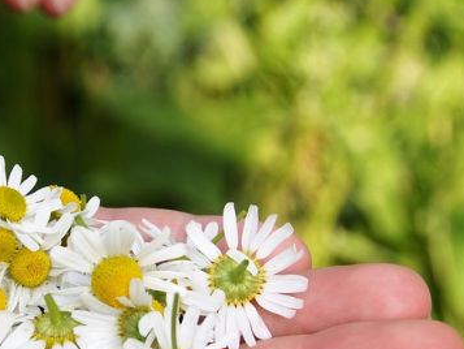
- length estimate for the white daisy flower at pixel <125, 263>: 2.7 centimetres
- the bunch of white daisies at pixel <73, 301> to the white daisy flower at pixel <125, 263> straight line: 1.2 centimetres
